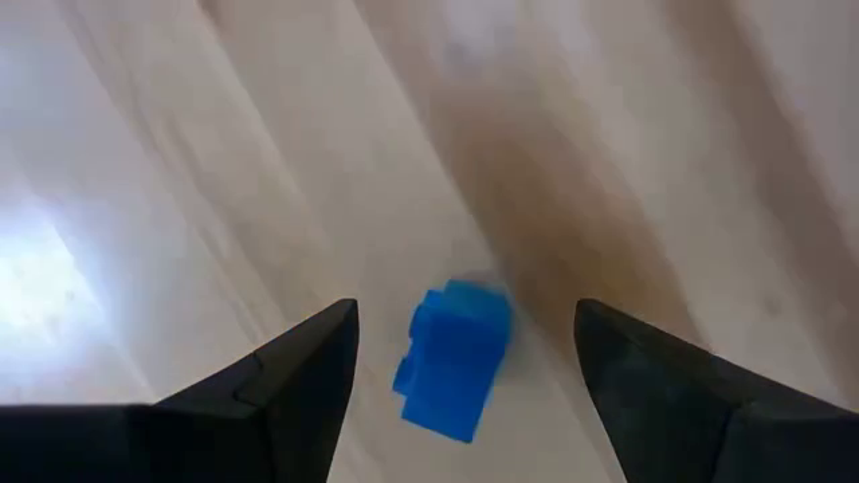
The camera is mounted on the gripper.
TCP line-up move for the small blue block at (457,358): left by 0.00 metres, down by 0.01 metres
the small blue block at (457,358) depth (from camera): 0.11 metres
